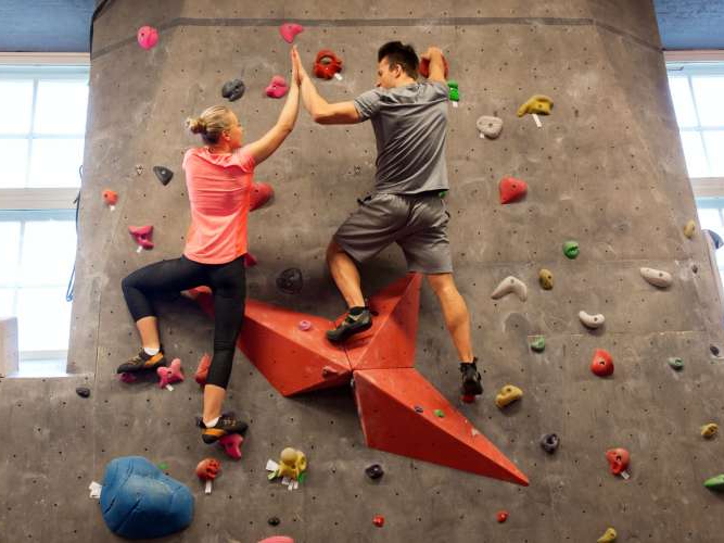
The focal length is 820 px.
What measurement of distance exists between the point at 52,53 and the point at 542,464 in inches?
132

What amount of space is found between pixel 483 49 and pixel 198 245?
1.68m

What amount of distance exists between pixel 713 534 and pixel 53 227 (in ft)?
11.1

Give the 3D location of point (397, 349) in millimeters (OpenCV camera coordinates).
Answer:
(143, 309, 3260)

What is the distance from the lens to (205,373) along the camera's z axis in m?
3.25

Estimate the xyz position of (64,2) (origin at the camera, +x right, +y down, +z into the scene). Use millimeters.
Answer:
(-1536, -1387, 4226)

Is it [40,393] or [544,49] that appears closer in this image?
[40,393]

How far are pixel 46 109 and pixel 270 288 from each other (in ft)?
6.36

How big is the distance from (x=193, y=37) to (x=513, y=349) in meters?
2.02

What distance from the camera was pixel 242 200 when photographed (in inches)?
127

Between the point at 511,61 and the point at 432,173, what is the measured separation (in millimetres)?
962

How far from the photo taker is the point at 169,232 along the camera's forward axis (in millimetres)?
3480

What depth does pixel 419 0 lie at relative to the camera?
3.93m

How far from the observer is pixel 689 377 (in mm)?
3415

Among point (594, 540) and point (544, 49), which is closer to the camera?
point (594, 540)

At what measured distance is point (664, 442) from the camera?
3.31 meters

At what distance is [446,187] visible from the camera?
10.7 ft

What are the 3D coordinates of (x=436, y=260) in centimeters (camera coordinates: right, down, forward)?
(30, -5, 327)

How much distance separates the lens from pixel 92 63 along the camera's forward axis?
3.84 metres

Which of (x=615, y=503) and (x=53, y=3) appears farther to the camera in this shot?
(x=53, y=3)

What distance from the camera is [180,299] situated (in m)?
3.39
